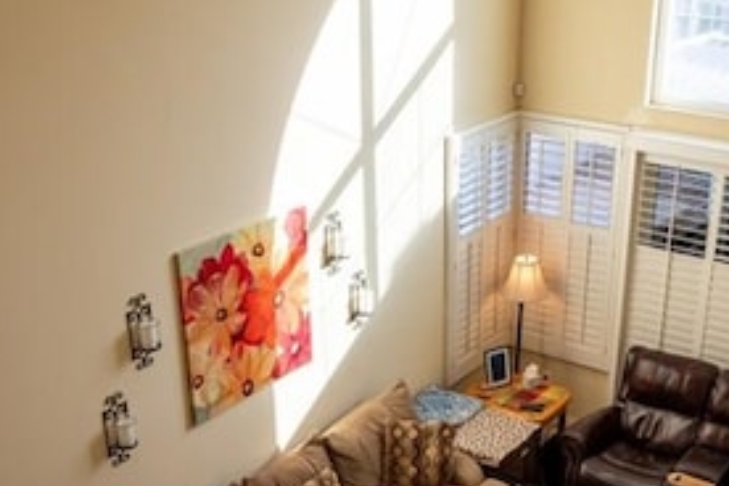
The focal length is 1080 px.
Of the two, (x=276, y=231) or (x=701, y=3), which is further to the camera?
(x=701, y=3)

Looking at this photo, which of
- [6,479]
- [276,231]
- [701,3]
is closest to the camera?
[6,479]

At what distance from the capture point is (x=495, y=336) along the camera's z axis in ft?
27.8

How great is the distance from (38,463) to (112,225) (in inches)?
45.4

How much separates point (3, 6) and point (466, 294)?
168 inches

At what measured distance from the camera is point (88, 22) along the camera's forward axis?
4.93 meters

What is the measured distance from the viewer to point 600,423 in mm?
7460

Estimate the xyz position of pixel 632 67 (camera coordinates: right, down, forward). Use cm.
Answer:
(185, -120, 754)

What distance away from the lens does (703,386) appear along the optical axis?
7.31 metres

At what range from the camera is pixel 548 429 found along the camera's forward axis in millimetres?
7813

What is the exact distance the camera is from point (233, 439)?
6.15 meters

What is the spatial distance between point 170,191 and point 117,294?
0.57 meters

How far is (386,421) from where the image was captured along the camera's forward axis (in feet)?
22.7

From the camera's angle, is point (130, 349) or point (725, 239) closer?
point (130, 349)

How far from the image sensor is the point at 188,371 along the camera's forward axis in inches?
225

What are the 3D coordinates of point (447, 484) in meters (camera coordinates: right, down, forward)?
(0.54, 1.56, 6.88)

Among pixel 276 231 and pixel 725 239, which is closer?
pixel 276 231

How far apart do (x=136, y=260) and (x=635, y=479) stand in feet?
12.1

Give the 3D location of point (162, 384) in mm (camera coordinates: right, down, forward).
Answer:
(-1036, 733, 5611)

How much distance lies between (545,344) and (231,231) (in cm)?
348

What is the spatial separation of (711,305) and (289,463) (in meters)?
3.25

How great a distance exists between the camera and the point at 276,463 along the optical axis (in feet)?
20.8

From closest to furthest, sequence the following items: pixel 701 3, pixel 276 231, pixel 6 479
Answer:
pixel 6 479
pixel 276 231
pixel 701 3
